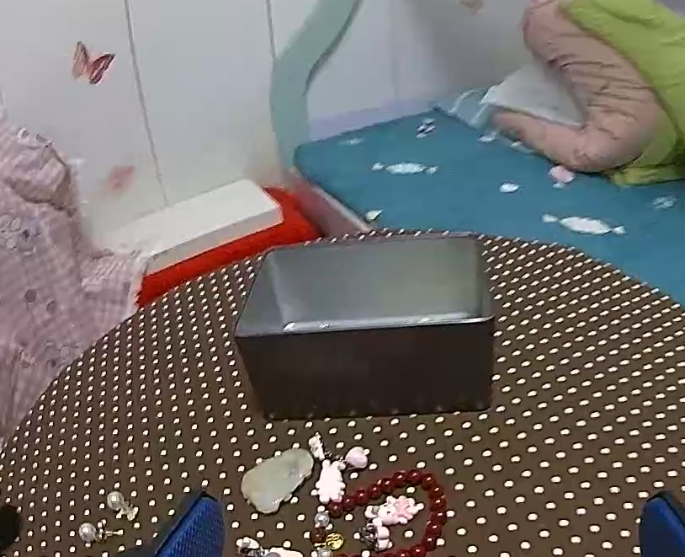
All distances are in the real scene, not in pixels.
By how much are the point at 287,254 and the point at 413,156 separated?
1143 mm

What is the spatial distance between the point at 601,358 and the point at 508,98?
4.149ft

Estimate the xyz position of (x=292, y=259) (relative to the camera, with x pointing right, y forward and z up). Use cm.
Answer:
(-3.4, 35.6, 1.4)

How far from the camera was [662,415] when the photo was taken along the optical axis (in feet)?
0.87

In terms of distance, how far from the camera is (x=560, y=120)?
1276 mm

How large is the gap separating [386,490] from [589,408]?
0.13 meters

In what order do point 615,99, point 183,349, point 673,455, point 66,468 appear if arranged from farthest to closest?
point 615,99
point 183,349
point 66,468
point 673,455

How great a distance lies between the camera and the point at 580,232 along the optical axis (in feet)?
3.27

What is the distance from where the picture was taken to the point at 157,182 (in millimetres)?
1489

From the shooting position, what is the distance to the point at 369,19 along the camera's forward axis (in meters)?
1.51

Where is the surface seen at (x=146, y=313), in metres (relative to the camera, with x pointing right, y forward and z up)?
(-0.178, 0.447, -0.026)

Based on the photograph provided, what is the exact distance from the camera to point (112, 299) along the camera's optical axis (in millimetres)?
1195

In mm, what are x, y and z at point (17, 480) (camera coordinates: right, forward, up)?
(-242, 301, -131)

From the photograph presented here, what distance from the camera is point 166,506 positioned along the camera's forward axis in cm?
27.1

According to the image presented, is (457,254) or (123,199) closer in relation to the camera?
(457,254)

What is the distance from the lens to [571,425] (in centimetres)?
27.2

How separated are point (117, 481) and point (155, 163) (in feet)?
4.35

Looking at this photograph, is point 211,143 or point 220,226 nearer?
point 220,226

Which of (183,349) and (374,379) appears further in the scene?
(183,349)

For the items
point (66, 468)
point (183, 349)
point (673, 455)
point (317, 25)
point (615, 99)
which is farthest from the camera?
point (317, 25)

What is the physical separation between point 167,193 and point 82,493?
4.407ft

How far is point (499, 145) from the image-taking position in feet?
4.74

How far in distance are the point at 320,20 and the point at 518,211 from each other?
0.86m
